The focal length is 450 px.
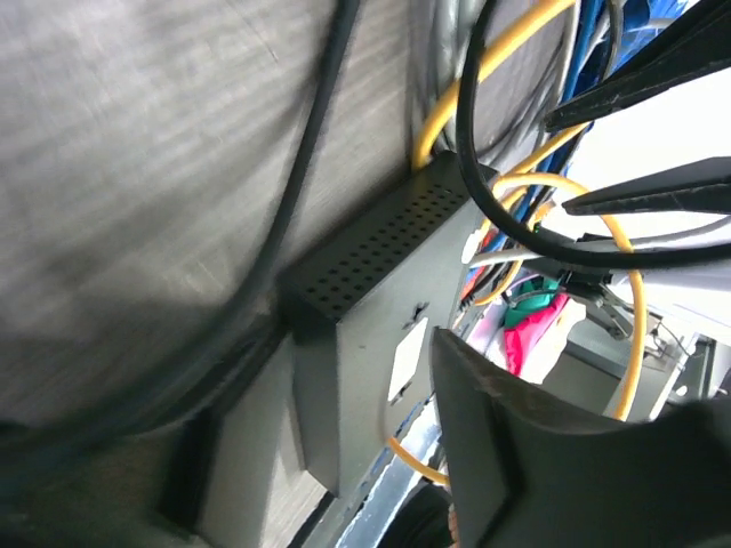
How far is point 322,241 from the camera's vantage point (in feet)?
0.495

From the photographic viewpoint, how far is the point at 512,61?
0.793 feet

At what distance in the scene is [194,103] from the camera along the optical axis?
0.085 m

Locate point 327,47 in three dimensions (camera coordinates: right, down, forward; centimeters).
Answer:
(-1.0, -5.6, 11.0)

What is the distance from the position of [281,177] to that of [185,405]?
62 millimetres

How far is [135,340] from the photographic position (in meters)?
0.098

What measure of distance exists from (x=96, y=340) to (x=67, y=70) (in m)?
0.051

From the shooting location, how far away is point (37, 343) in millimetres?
78

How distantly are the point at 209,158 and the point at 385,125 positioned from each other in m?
0.076

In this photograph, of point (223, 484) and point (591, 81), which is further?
point (591, 81)

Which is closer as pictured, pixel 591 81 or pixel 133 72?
pixel 133 72

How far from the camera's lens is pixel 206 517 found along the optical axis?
7.2 cm

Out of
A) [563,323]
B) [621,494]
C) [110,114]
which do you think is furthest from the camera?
[563,323]

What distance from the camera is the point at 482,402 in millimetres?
84

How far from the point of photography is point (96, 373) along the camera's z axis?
9.3 cm

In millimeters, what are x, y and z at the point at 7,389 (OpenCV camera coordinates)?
(-63, 20, 77)

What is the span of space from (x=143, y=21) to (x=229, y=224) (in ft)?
0.154
